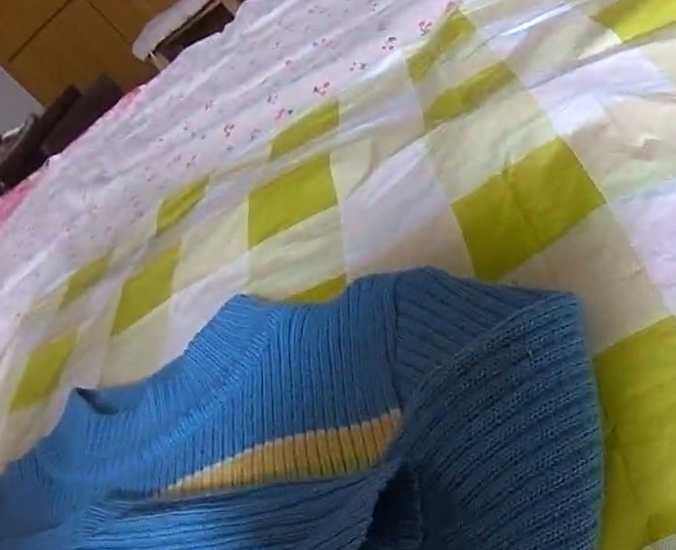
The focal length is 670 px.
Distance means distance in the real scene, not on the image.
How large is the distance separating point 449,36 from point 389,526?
37.0cm

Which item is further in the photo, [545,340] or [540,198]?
[540,198]

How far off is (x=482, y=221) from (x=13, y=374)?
0.389 m

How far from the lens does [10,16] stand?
2132mm

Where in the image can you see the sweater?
(220, 484)

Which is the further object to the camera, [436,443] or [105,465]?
[105,465]

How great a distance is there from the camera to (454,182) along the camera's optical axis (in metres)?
0.289

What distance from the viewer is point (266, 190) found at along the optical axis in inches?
15.68

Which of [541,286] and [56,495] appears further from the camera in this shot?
[56,495]

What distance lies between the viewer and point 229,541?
0.574 feet

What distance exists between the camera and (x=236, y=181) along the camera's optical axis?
459 millimetres

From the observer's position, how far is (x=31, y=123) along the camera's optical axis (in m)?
1.595

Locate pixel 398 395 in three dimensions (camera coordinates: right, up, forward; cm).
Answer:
(1.9, -3.7, 20.9)

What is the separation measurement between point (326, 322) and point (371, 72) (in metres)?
0.286

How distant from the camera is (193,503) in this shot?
0.627 feet

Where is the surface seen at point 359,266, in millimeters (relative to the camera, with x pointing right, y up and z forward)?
(9, 4, 297)

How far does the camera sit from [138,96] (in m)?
1.174

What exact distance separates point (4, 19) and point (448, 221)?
7.970 ft
